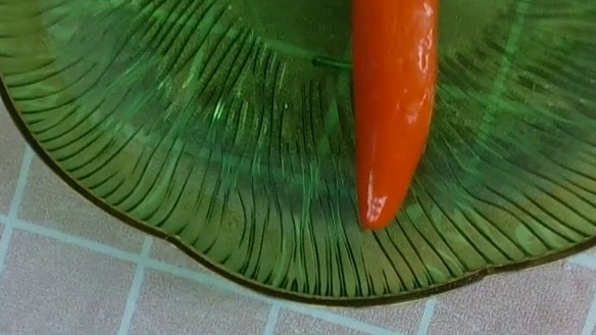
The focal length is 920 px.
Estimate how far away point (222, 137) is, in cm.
30.4
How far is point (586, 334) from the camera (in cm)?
28.8
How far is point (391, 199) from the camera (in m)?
0.283
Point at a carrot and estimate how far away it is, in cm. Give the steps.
Location: (401, 28)
Edges: (353, 69), (436, 69)
Size in the image = 436 - 353 = 83 px
True size ~ 2.4 cm
Depth = focal length * true size / size in the image = 920 * 2.4 / 83 = 26.6 cm
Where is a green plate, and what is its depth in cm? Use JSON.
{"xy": [165, 12], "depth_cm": 30.6}
